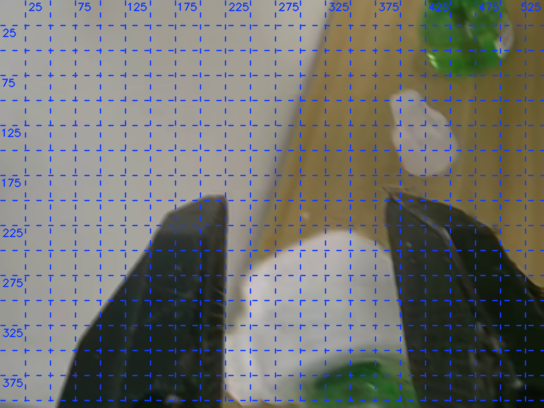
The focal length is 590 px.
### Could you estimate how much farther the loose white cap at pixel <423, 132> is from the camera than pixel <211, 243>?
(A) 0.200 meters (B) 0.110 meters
A

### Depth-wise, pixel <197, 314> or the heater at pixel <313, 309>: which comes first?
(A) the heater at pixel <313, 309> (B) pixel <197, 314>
B

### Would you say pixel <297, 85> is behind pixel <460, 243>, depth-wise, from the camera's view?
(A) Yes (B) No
A

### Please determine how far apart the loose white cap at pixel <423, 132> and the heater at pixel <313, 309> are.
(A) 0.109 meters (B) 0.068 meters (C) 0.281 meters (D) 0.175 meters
A

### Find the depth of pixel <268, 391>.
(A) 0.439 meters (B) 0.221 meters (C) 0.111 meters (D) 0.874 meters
B

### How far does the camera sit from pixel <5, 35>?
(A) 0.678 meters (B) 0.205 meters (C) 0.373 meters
B

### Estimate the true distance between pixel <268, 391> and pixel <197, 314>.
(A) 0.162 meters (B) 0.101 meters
A

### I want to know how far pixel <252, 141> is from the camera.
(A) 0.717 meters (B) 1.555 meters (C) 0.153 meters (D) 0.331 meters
D

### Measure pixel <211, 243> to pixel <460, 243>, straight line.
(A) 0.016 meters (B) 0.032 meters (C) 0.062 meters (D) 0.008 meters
B

